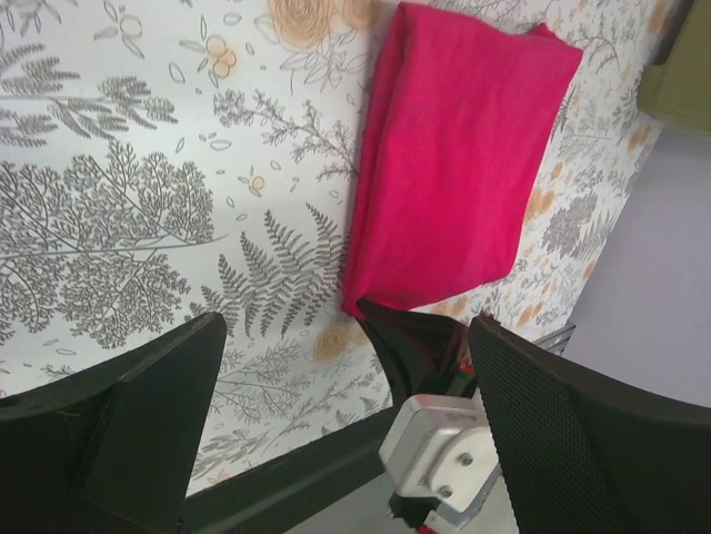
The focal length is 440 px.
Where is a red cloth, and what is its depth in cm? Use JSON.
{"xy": [468, 94], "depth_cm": 29.1}
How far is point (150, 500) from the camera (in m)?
0.096
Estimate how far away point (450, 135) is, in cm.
30.3
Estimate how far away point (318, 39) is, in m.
0.230
